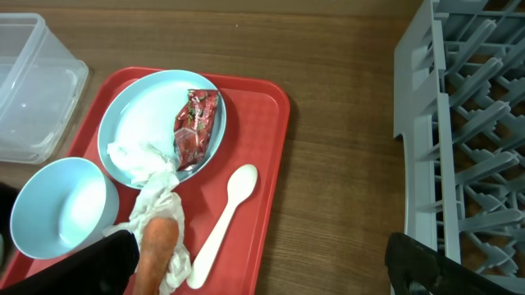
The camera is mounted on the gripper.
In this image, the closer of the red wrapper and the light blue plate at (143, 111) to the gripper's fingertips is the red wrapper.
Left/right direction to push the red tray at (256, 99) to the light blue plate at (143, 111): left.
